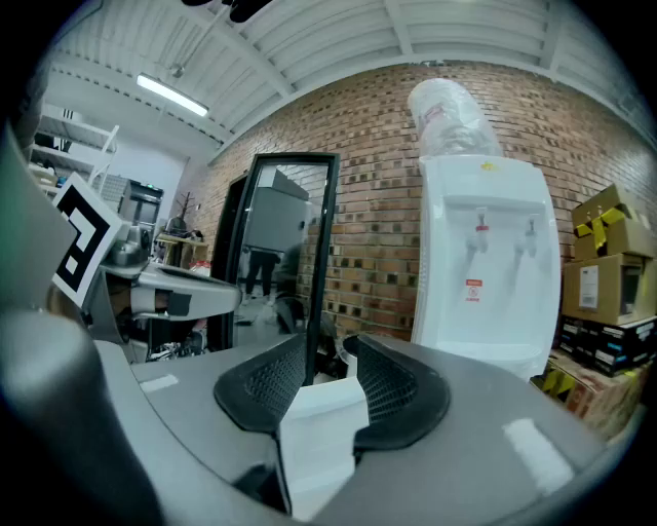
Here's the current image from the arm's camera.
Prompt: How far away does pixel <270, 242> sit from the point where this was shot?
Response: 57.6 cm

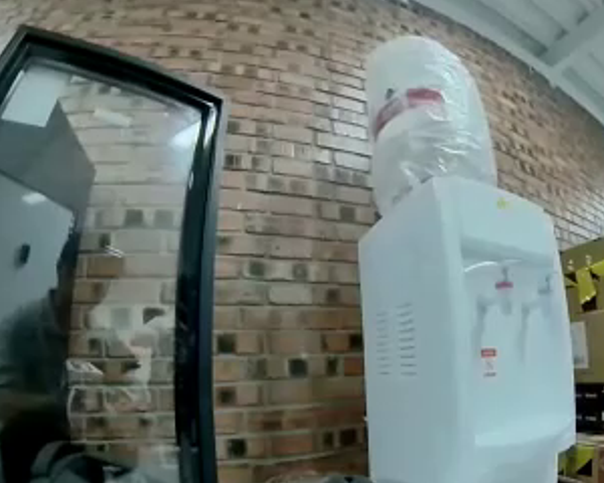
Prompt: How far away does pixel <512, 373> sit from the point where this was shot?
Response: 36.8 cm

